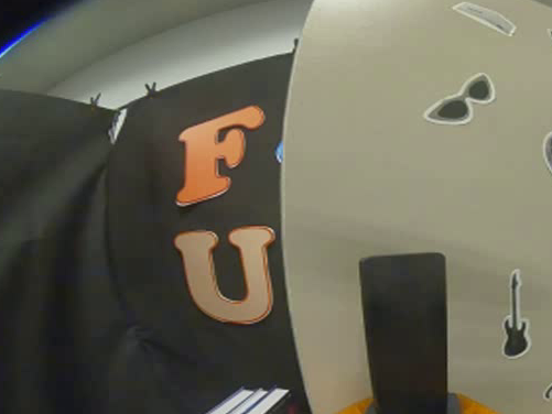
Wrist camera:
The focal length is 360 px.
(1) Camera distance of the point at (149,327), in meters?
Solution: 1.023 m
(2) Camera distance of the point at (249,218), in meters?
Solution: 0.915 m
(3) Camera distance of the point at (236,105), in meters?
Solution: 1.009 m
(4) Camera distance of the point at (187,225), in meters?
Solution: 1.003 m
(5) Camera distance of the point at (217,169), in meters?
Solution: 0.986 m
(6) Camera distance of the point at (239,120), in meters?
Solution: 0.989 m
